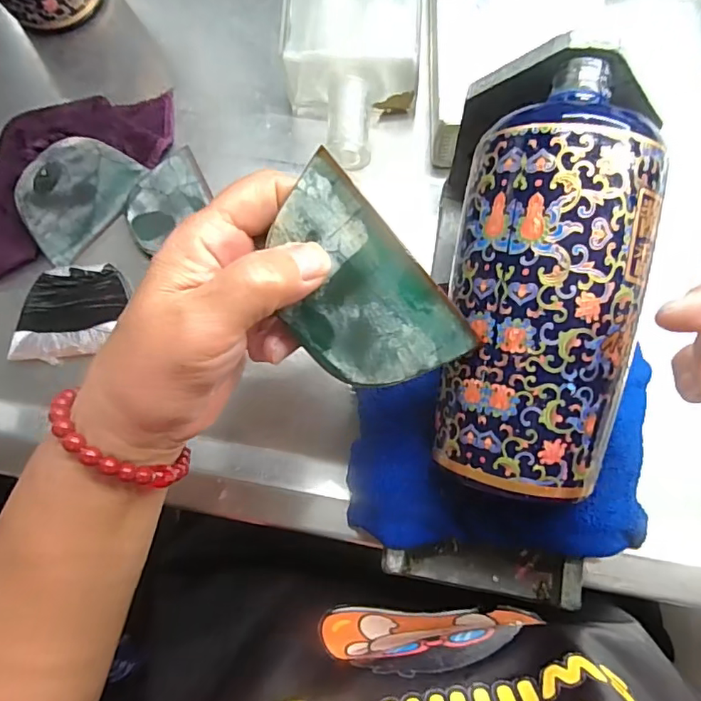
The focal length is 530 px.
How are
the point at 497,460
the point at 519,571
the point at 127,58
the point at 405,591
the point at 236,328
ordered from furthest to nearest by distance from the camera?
the point at 127,58, the point at 405,591, the point at 519,571, the point at 497,460, the point at 236,328

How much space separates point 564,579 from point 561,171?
0.659ft

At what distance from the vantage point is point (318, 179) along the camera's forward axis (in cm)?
20.9

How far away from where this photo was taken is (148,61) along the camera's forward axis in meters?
0.406

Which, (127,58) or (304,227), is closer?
(304,227)

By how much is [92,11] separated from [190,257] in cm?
32.7

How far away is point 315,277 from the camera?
0.673 ft

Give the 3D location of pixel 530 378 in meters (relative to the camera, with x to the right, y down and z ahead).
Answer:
(0.072, 0.011, 0.209)

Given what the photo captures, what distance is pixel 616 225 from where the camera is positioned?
0.668ft

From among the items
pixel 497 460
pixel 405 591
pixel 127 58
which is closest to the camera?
pixel 497 460

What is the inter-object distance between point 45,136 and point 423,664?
1.290ft

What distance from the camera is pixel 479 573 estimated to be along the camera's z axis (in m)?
0.289

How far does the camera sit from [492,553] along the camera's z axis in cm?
29.0

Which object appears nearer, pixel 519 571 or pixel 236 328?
pixel 236 328

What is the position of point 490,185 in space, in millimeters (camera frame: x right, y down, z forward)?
(59, -70, 223)

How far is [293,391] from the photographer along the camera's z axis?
1.114 feet

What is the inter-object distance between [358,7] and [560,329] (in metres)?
0.263

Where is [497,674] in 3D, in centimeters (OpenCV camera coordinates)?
(6.1, 13.5, 21.3)

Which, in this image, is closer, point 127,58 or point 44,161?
point 44,161

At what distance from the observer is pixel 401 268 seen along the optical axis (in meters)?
0.213

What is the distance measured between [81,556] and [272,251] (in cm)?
15.2

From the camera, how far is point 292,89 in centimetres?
37.8

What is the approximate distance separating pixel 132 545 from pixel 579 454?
0.203 meters
